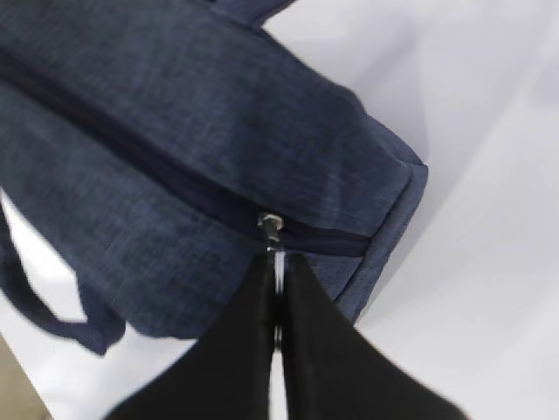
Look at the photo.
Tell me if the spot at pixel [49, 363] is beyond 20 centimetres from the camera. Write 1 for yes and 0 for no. 1
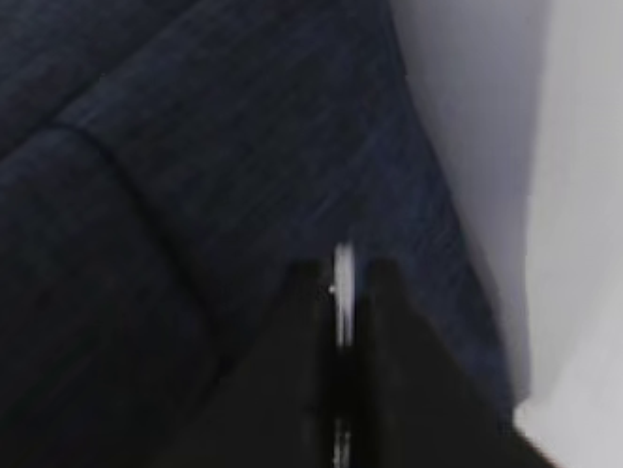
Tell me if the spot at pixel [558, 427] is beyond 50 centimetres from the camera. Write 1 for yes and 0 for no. 0
